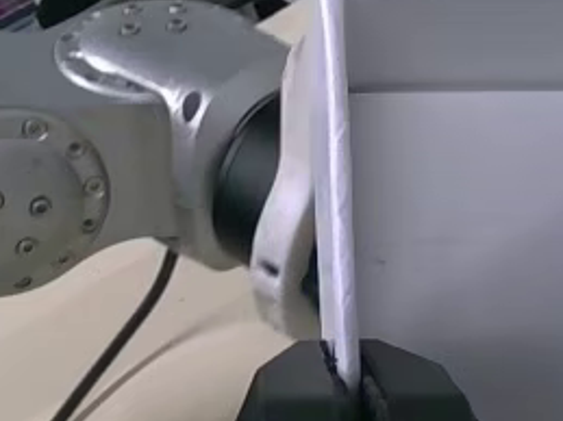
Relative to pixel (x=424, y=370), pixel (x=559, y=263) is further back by 45 millimeters.
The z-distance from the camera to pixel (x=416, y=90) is 140 millimeters.
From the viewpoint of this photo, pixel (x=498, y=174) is 134 millimeters away.
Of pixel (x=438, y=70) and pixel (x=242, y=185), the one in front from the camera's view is pixel (x=438, y=70).
